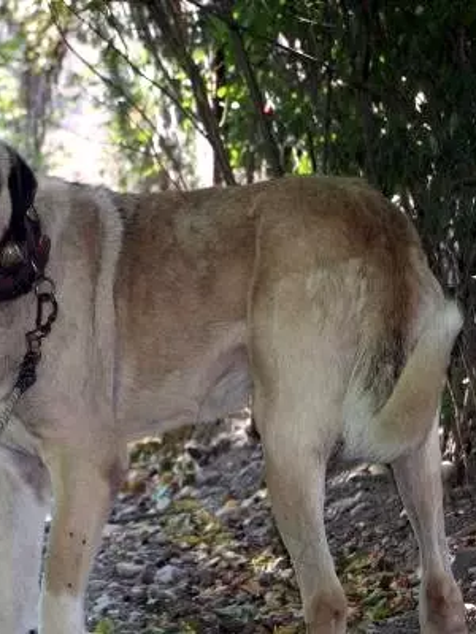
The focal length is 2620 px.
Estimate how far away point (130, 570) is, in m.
9.686
